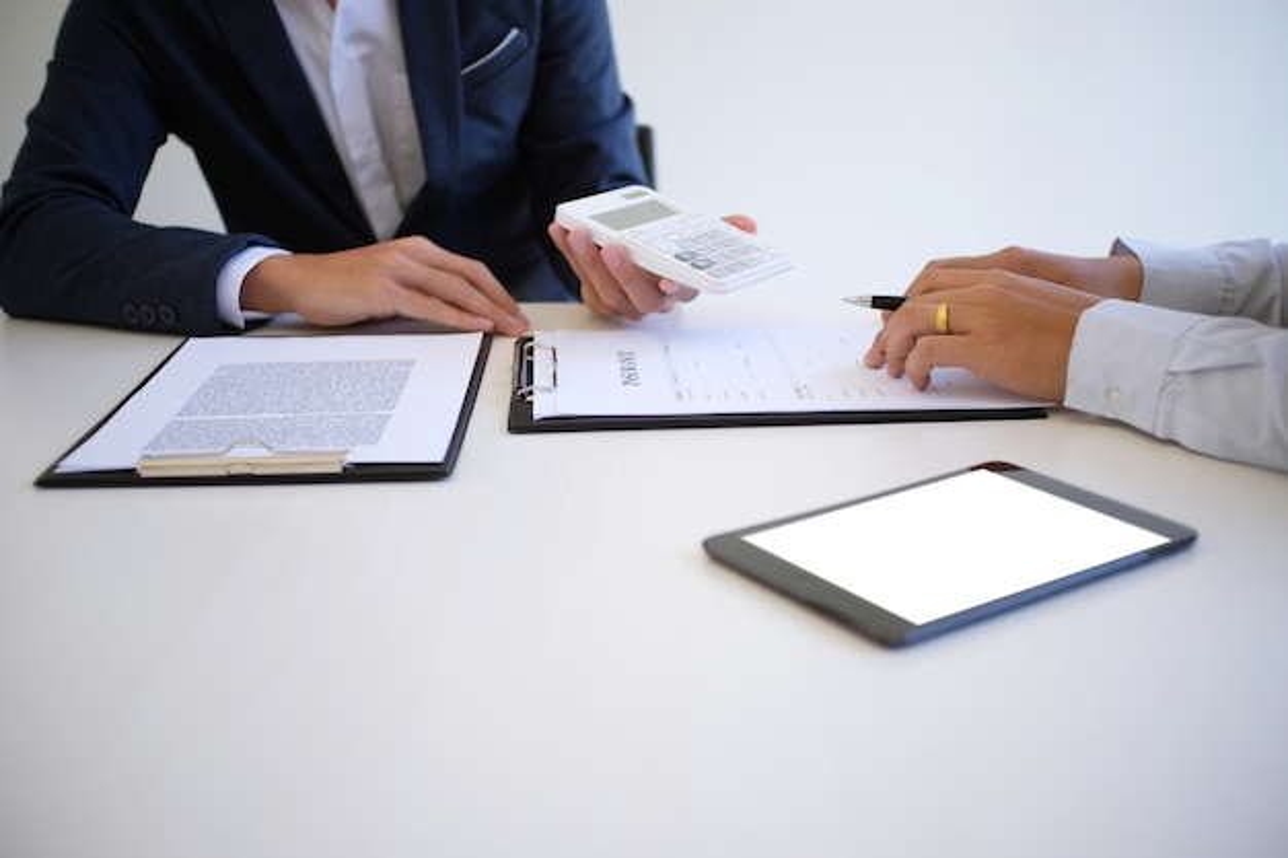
The actual length of the white calculator at (x=673, y=239) is close to 0.147 meters.
A grasp on the shirt cuff at (x=1124, y=361) requires a jaw opening of about 0.066 meters.
From one end to the other, the tablet is roughly 0.221 meters.
Taking its longest dimension, the clipboard clip at (x=241, y=461) measures about 0.109 meters.
The true length of the black clipboard at (x=725, y=418), not its pixel size, is 0.305 meters.
Along its longest axis, the paper document at (x=735, y=373) measures 0.301 meters.
